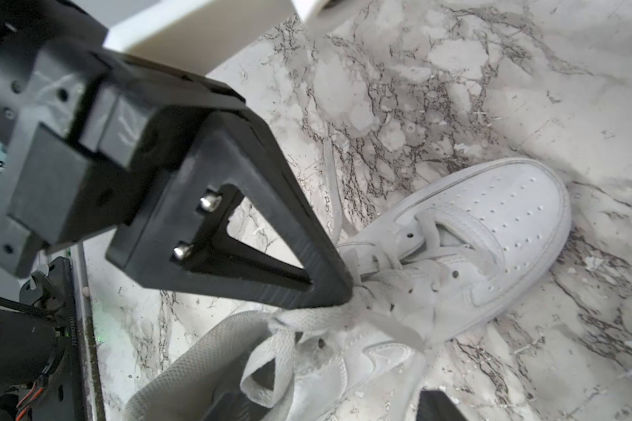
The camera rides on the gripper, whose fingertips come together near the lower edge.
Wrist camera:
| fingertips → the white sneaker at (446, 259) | 11.0cm |
